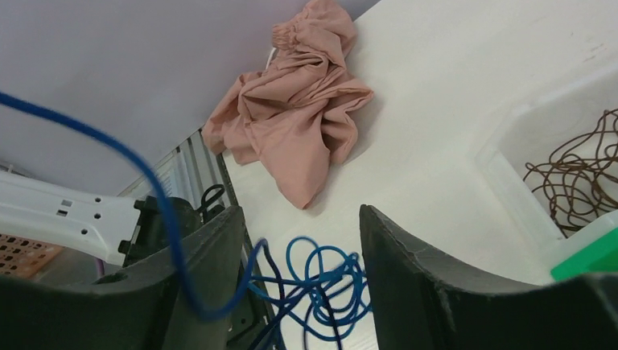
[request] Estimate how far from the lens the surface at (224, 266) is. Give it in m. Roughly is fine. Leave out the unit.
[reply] 0.11
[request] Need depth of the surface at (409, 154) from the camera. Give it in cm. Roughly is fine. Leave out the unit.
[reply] 42
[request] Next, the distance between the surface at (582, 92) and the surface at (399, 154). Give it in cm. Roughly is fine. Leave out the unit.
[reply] 19
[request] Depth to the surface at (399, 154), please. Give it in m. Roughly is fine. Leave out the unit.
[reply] 0.43
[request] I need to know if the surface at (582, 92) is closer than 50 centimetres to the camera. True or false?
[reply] True.
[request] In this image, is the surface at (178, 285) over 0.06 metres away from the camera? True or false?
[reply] True.
